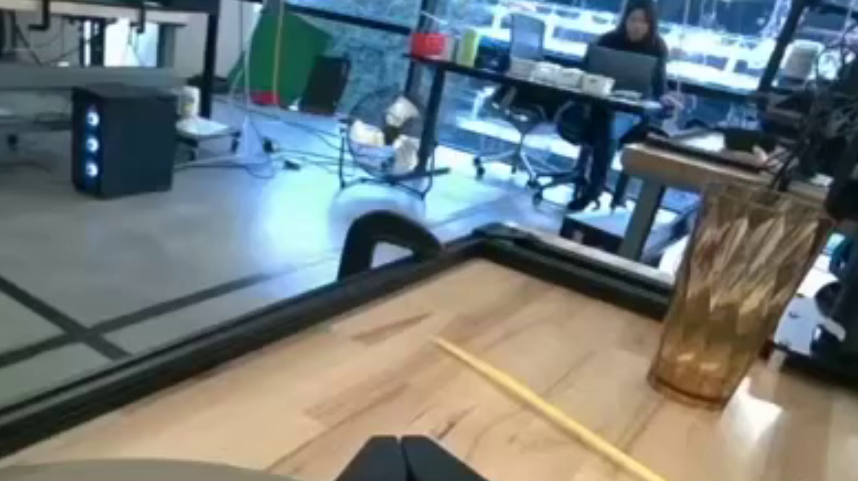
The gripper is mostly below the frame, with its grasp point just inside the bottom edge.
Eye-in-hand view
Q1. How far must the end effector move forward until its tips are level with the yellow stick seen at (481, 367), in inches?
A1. 16.0 inches

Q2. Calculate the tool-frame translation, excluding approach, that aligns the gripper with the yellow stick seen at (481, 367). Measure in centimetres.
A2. Right by 9.7 centimetres; down by 14.2 centimetres

